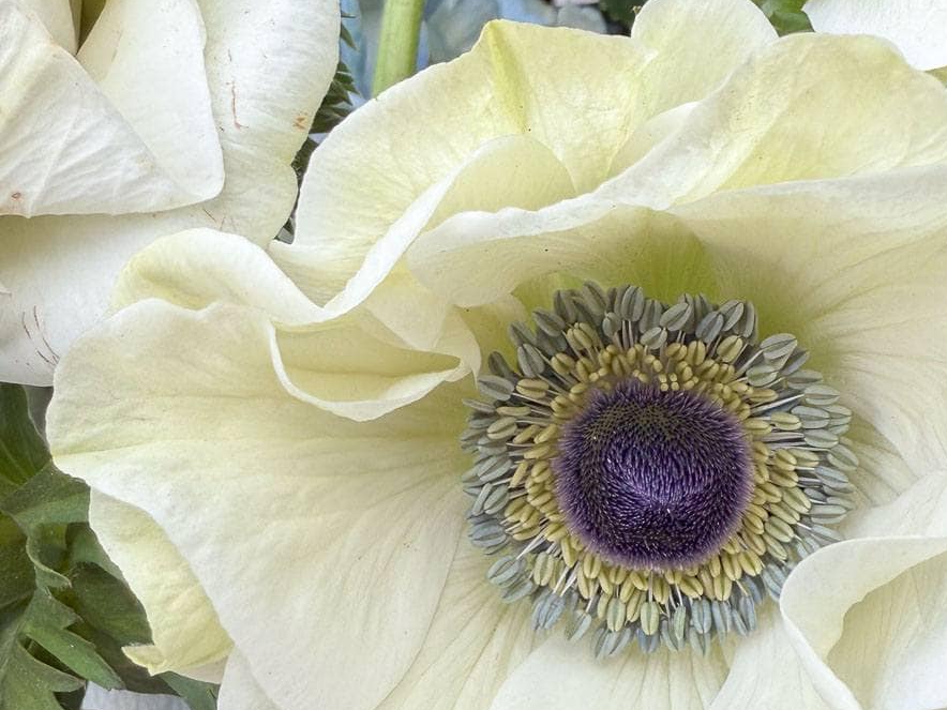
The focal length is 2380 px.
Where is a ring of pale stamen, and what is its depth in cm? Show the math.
Pixel: (660, 366)
Opposite edges: (467, 474), (853, 458)
Span in pixels = √((853 - 467)² + (474 - 458)²) = 386 px
Actual span ≈ 3.3 cm
Distance from the camera = focal length · actual span / span in pixels = 2380 · 3.3 / 386 = 20.3 cm
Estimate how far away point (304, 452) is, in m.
0.181
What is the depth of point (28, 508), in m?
0.204
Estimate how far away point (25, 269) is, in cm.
17.9
